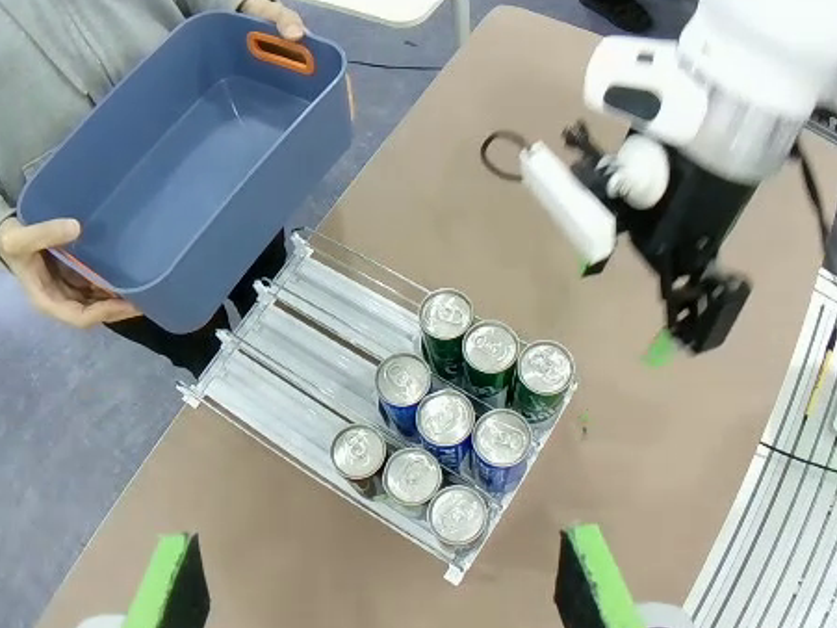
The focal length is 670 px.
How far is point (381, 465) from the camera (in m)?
0.587
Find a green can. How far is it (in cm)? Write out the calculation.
Position in the image: (548, 365)
Edges: (516, 379), (568, 386)
Apparent size = sqrt((568 - 516)**2 + (386 - 379)**2) = 52 px
Actual size ~ 4.7 cm
Distance from the camera = focal length * actual size / apparent size = 670 * 4.7 / 52 = 60.6 cm
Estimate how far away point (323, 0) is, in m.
1.041
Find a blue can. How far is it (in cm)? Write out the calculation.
Position in the image: (444, 413)
Edges: (418, 431), (470, 431)
Apparent size = 470 - 418 = 52 px
Actual size ~ 4.5 cm
Distance from the camera = focal length * actual size / apparent size = 670 * 4.5 / 52 = 58.0 cm
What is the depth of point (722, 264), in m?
0.751
